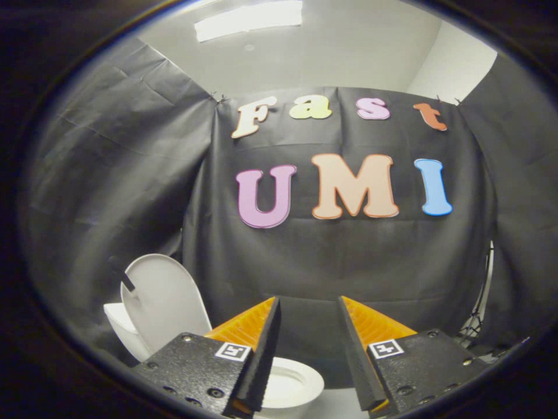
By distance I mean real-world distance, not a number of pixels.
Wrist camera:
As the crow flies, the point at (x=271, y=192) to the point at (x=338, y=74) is 79.3in.
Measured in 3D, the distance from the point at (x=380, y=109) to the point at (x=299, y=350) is 55.1in.
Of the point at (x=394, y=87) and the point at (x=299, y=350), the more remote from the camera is the point at (x=394, y=87).
